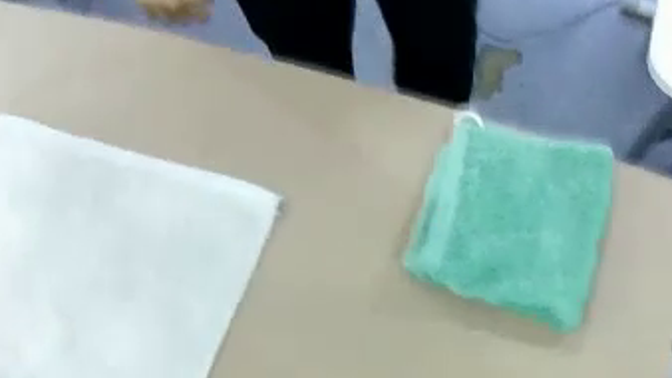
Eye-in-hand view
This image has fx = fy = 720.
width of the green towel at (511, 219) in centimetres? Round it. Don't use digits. Seventeen centimetres
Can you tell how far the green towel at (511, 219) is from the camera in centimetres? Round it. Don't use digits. Sixty-six centimetres
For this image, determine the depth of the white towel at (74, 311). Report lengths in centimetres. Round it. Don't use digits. Sixty-two centimetres
